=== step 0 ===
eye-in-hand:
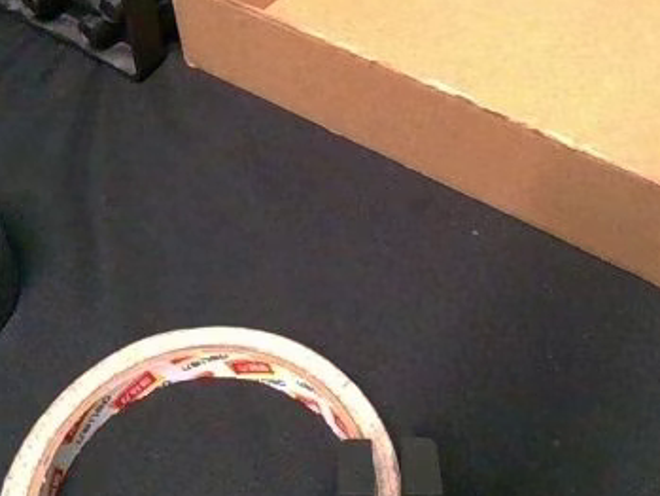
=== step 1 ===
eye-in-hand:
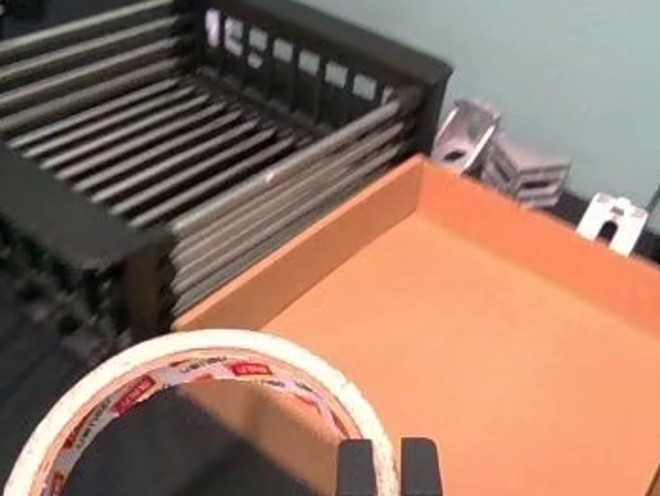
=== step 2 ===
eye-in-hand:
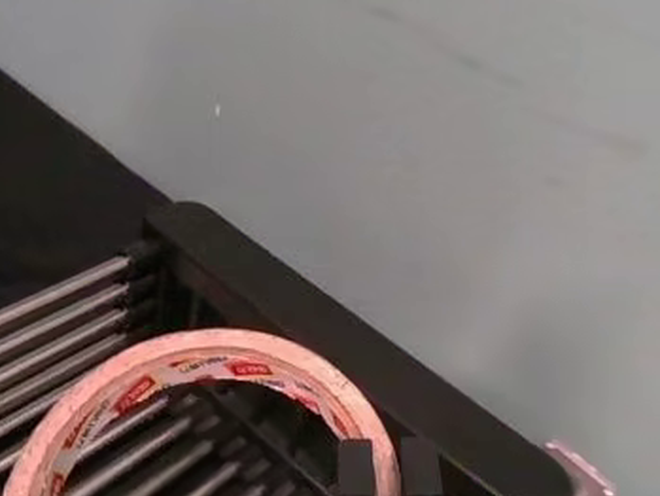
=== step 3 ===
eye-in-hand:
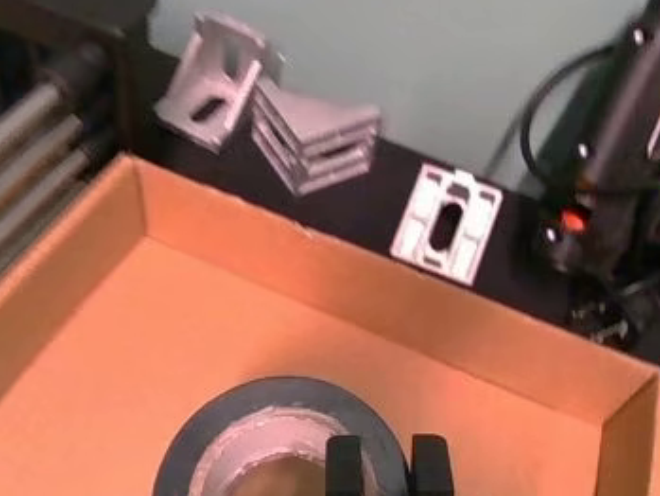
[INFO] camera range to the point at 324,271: 270 mm
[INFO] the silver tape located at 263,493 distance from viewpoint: 235 mm
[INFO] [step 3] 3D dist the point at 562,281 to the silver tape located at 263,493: 151 mm
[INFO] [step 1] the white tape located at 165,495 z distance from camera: 300 mm
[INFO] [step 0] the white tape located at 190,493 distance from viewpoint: 182 mm
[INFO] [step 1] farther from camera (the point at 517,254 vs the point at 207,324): the point at 517,254
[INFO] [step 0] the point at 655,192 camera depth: 202 mm
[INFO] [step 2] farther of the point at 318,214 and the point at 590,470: the point at 318,214
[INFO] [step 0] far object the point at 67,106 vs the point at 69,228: the point at 67,106
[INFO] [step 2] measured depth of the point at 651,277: 310 mm
